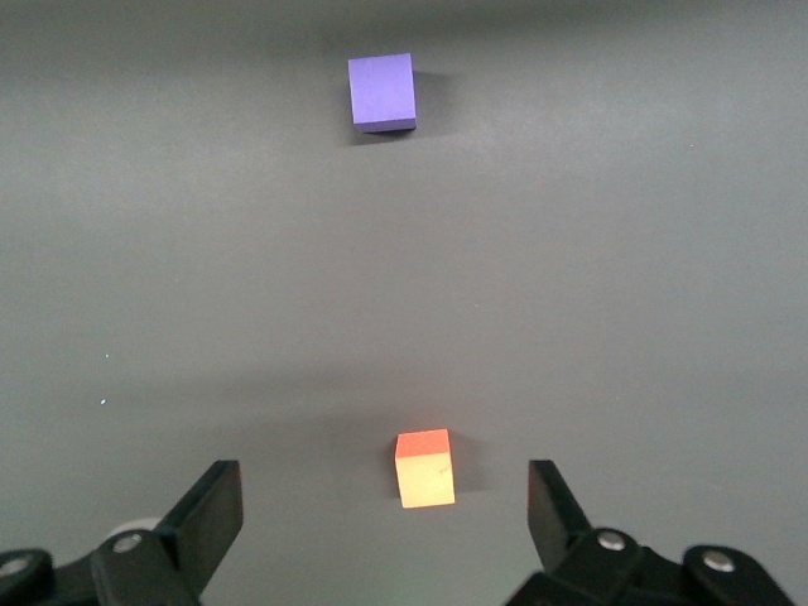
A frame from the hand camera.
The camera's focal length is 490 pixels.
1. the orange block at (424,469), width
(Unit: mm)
63 millimeters
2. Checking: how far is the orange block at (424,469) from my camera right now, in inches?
21.3 inches
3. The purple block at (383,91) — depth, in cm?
47.1 centimeters
